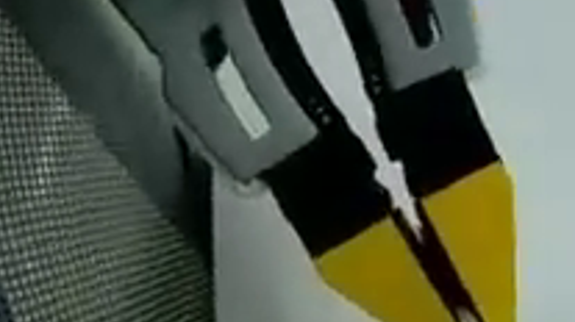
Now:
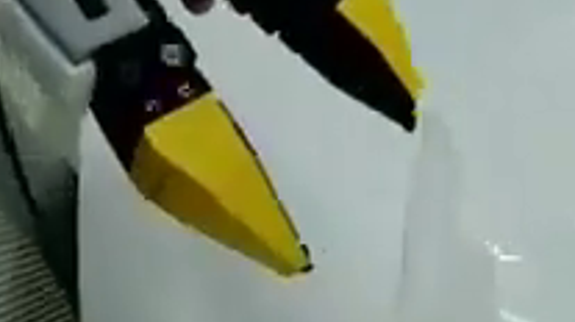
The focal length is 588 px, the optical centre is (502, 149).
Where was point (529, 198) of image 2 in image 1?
out of view
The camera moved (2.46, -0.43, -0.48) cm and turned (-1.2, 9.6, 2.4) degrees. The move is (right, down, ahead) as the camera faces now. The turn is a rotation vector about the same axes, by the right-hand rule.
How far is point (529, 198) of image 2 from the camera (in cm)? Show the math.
Same point in image 1: out of view, so can't triangulate
Estimated depth ≈ 30.7 cm
